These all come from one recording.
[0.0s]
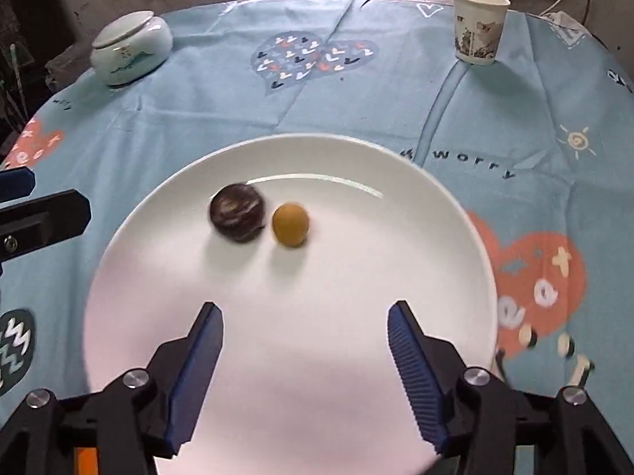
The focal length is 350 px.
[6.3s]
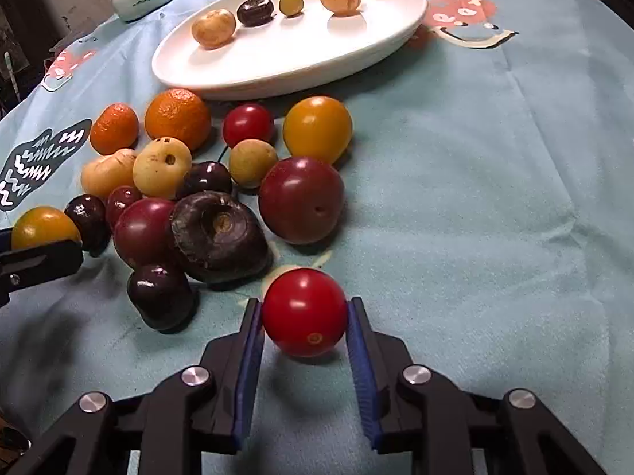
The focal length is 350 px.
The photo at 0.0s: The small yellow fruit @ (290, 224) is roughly 1 inch across.
